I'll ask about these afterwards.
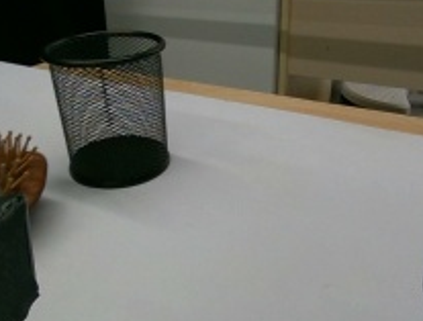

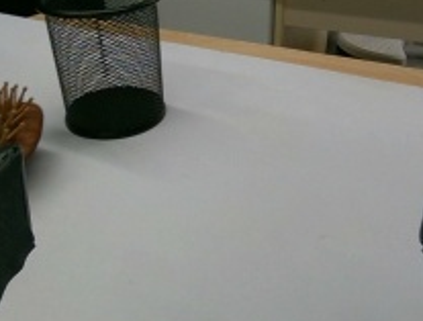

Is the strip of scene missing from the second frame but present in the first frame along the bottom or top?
top
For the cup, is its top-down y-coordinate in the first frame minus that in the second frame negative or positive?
positive
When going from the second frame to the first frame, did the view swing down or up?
up
